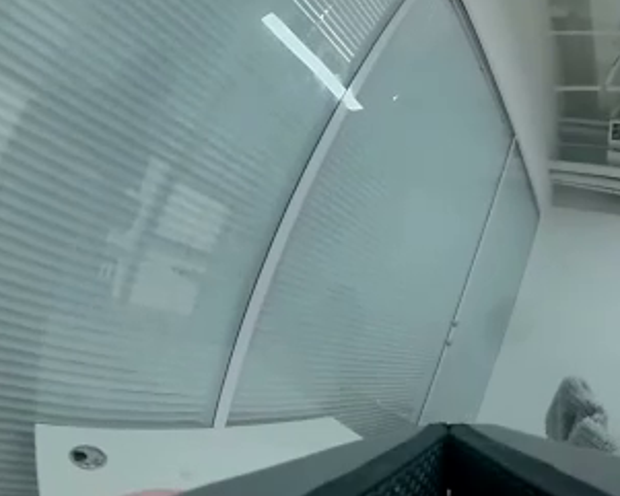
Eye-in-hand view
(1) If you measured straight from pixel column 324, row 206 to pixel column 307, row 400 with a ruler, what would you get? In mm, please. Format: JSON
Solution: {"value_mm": 567}
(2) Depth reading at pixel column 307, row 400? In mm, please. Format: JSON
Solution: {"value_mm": 902}
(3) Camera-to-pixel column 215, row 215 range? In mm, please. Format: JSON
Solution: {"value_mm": 680}
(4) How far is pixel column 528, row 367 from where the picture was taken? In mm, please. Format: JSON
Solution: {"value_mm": 1804}
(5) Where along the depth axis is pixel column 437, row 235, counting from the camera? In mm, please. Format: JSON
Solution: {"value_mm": 1173}
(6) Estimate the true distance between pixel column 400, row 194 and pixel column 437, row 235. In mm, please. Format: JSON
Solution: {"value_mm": 299}
